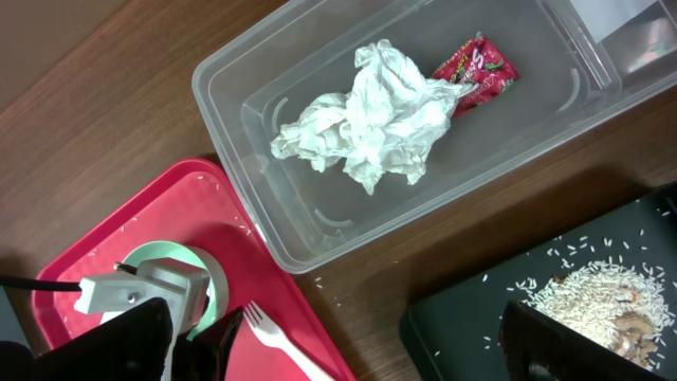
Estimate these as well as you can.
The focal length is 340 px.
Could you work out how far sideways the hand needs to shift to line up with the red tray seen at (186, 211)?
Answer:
16.7 centimetres to the left
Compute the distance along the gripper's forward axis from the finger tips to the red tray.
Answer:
26.3 centimetres
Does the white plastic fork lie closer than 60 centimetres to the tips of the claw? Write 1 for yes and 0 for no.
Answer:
1
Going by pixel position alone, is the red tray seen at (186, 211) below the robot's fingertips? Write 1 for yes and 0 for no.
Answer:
0
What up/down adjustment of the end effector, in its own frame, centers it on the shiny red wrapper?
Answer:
4.5 centimetres up
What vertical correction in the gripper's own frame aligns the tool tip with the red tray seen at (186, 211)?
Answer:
10.9 centimetres down
